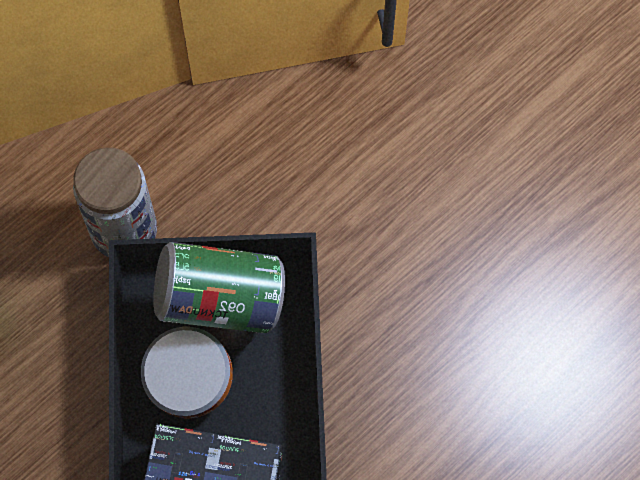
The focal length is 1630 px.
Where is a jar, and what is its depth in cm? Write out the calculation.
Location: (113, 198)
Endpoints: (80, 211), (146, 185)
Size in the image = √((146 − 80)² + (211 − 185)²) = 71 px
Physical size ≈ 6.6 cm
Distance from the camera = focal length × physical size ÷ size in the image = 1630 × 6.6 ÷ 71 = 151.5 cm
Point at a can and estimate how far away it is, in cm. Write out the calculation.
Location: (218, 288)
Endpoints: (155, 280), (283, 296)
Size in the image = √((283 − 155)² + (296 − 280)²) = 129 px
Physical size ≈ 12.2 cm
Distance from the camera = focal length × physical size ÷ size in the image = 1630 × 12.2 ÷ 129 = 154.2 cm
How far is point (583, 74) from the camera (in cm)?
171.3
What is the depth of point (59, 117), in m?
1.678
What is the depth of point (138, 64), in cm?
163.5
